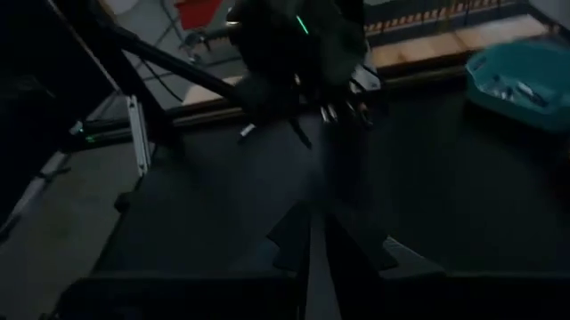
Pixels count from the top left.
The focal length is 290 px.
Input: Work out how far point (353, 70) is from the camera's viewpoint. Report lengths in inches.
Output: Around 12.8in.
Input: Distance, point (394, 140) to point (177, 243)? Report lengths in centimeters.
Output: 35.5cm
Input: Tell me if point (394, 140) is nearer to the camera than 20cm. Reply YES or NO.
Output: NO
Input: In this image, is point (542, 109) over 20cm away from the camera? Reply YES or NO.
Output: YES
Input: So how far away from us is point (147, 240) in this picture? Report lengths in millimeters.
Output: Approximately 430mm.
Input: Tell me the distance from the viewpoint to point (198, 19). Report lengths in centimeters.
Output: Roughly 240.0cm.
